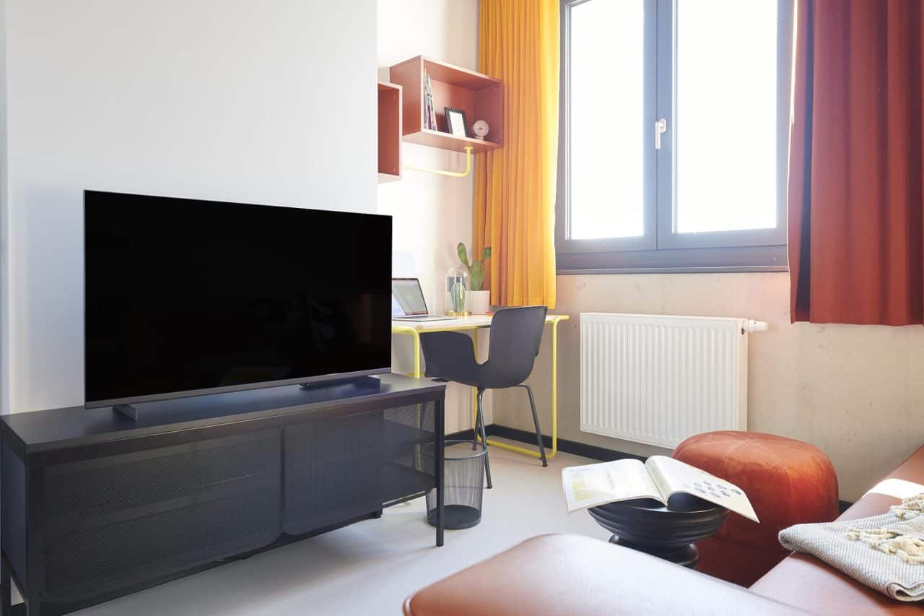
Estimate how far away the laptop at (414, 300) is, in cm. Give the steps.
Edge pixels: (393, 313), (432, 314)
True size ≈ 19.6 cm
Size in the image = √((432 - 393)² + (314 - 313)²) = 39 px
Focal length ≈ 630 px
Depth = focal length × true size / size in the image = 630 × 19.6 / 39 = 316.6 cm
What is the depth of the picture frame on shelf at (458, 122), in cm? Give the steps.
Edge pixels: (445, 107), (468, 136)
True size ≈ 19.5 cm
Size in the image = √((468 - 445)² + (136 - 107)²) = 37 px
Depth = focal length × true size / size in the image = 630 × 19.5 / 37 = 332.0 cm
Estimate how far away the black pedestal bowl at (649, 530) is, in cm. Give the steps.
Edge pixels: (588, 511), (697, 548)
True size ≈ 19.4 cm
Size in the image = √((697 - 588)² + (548 - 511)²) = 115 px
Depth = focal length × true size / size in the image = 630 × 19.4 / 115 = 106.3 cm
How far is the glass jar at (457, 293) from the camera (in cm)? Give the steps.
Edge pixels: (457, 265), (457, 315)
True size ≈ 26.3 cm
Size in the image = 315 - 265 = 50 px
Depth = focal length × true size / size in the image = 630 × 26.3 / 50 = 331.4 cm
